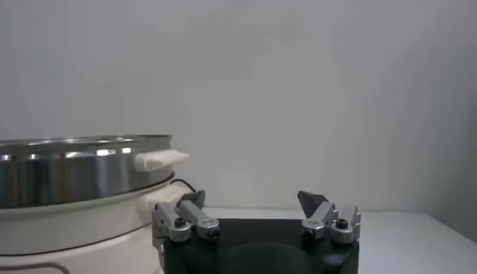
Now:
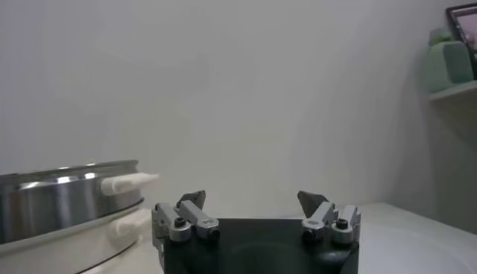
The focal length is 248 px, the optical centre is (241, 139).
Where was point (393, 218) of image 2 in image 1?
[432, 235]
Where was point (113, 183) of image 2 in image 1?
[145, 161]
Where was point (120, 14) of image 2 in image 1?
out of view
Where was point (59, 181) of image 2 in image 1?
[98, 153]
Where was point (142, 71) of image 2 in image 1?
[188, 40]
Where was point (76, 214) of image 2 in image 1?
[111, 186]
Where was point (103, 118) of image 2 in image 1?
[147, 83]
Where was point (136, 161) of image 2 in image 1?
[170, 137]
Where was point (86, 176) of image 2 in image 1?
[123, 150]
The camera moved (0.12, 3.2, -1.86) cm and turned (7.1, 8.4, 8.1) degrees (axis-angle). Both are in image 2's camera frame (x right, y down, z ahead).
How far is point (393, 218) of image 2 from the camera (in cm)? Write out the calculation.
Match in image 1: (432, 235)
Lens distortion: small
With the camera's turn undone = (432, 235) rotated by (-7.1, -8.4, -8.1) degrees = (400, 236)
Parallax in y = 236 - 218 = 18 px
Pixels from centre = 236 - 139 = 97 px
Depth = (focal length × move down - pixels from centre × move ahead) / parallax = (248 × 3.2 - 97 × (-1.86)) / 18 = (793.6 - (-180.42)) / 18 = 974.02 / 18 = 54.1 cm
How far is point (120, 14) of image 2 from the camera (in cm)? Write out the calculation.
Match in image 1: out of view, so can't triangulate
Depth ≈ 70.9 cm
